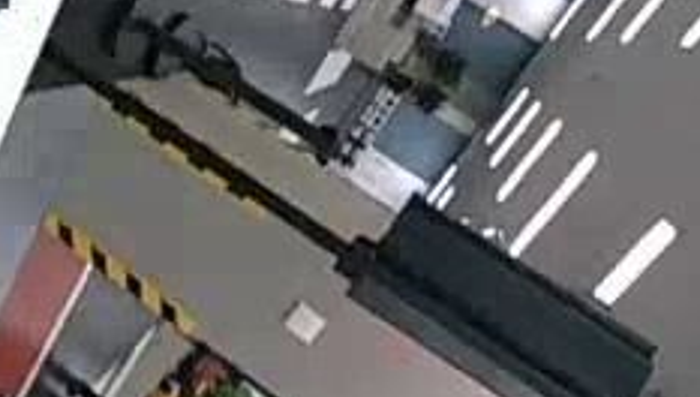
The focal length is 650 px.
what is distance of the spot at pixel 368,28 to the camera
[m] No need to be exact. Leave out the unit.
7.1
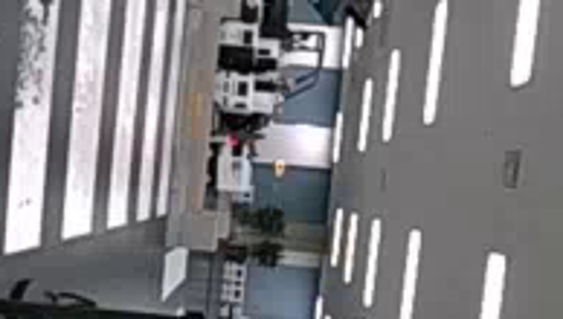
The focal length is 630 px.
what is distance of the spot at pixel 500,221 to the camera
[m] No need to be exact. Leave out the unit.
4.5
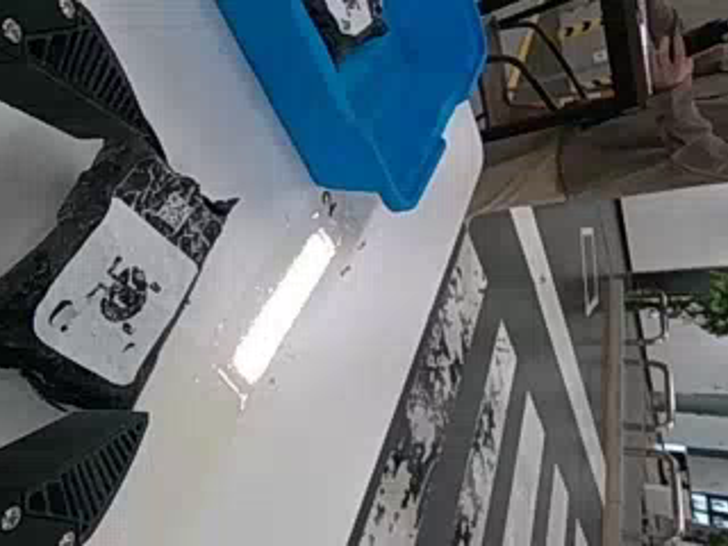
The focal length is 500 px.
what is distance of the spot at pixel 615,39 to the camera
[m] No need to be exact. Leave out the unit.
1.1
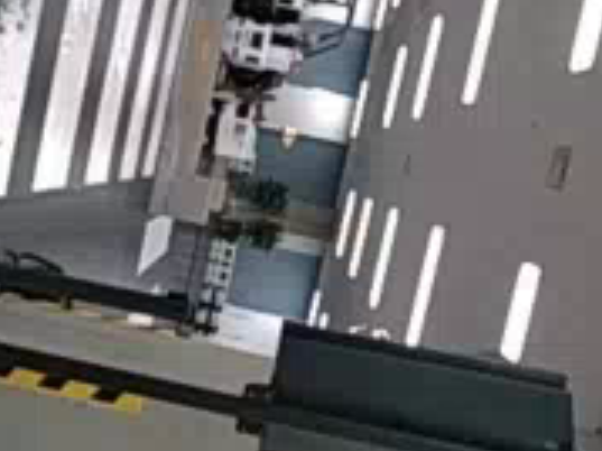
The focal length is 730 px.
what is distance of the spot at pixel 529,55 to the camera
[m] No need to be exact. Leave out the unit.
5.4
